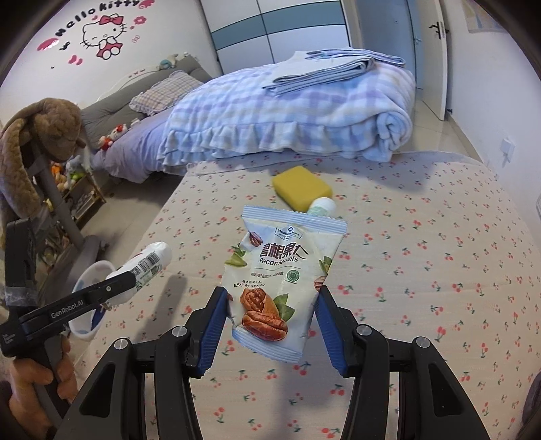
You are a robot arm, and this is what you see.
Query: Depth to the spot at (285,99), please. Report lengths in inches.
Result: 12.7 inches
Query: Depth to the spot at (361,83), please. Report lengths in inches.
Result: 9.7 inches
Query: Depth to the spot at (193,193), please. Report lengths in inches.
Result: 16.2 inches
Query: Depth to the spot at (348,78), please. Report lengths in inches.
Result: 10.6 inches
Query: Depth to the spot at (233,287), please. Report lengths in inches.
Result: 4.8 inches
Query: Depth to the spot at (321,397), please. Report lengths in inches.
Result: 5.9 inches
